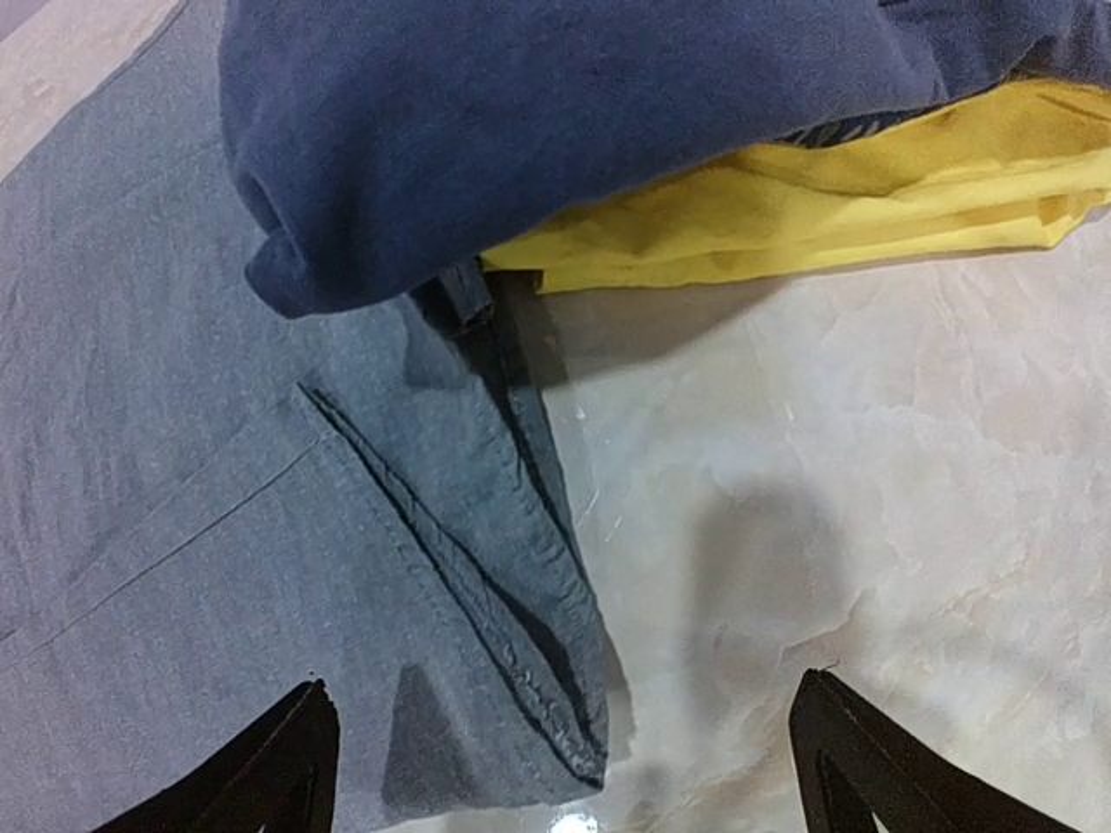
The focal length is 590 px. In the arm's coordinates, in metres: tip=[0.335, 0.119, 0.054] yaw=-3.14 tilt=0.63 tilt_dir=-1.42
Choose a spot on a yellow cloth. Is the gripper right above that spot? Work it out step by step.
Yellow cloth: at (1004, 169)
Where the gripper would land: (581, 667)
Error right in the image ≈ 0.129 m
Error up in the image ≈ 0.126 m
Image right, in the arm's axes = (cos(yaw), sin(yaw)) = (cos(-3.14), sin(-3.14)) = (-1.000, -0.002)
Image up, in the arm's axes = (-sin(yaw), cos(yaw)) = (0.002, -1.000)
Move = error right × image right + error up × image up = 0.129 × (-1.000, -0.002) + 0.126 × (0.002, -1.000) = (-0.129, -0.126) m
Target = tip + move = (0.335, 0.119) + (-0.129, -0.126) = (0.206, -0.007) m
Length of the move = √((-0.129)² + (-0.126)²) = 0.180 m
Lined up (within 0.02 m)? 0.180 ≥ 0.02, so no
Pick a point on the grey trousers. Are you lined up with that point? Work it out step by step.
Grey trousers: at (256, 504)
Where the gripper would land: (581, 667)
Error right in the image ≈ -0.089 m
Error up in the image ≈ 0.039 m
Image right, in the arm's axes = (cos(yaw), sin(yaw)) = (cos(-3.14), sin(-3.14)) = (-1.000, -0.002)
Image up, in the arm's axes = (-sin(yaw), cos(yaw)) = (0.002, -1.000)
Move = error right × image right + error up × image up = -0.089 × (-1.000, -0.002) + 0.039 × (0.002, -1.000) = (0.089, -0.039) m
Target = tip + move = (0.335, 0.119) + (0.089, -0.039) = (0.424, 0.080) m
Length of the move = √(0.089² + (-0.039)²) = 0.097 m
Lined up (within 0.02 m)? 0.097 ≥ 0.02, so no
